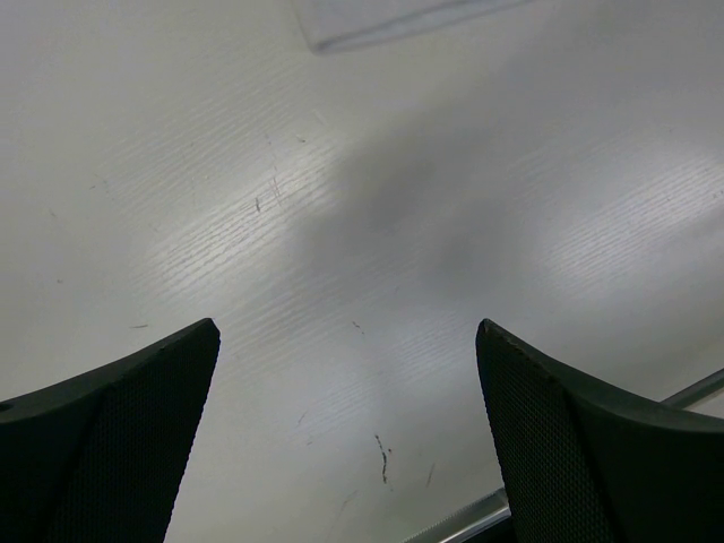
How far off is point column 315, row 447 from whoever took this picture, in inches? 12.6
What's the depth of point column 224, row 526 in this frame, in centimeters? 33.2
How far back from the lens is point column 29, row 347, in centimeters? 29.7
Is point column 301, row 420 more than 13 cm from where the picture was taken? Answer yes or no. yes
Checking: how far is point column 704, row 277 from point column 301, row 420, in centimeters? 29.8
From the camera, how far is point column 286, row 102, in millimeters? 271
